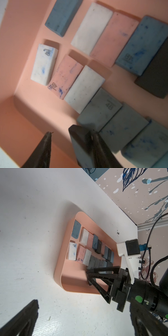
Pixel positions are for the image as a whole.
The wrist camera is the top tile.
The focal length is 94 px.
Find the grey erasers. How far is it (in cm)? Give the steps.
Location: (99, 110)
Edge pixels: (87, 127), (112, 96)
Span in pixels = √((112 - 87)² + (127 - 96)²) = 40 px
Real span ≈ 4.0 cm
Distance from the camera = focal length · real span / span in pixels = 94 · 4.0 / 40 = 9.4 cm
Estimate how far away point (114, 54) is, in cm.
9.1
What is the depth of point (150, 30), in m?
0.081
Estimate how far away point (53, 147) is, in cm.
12.5
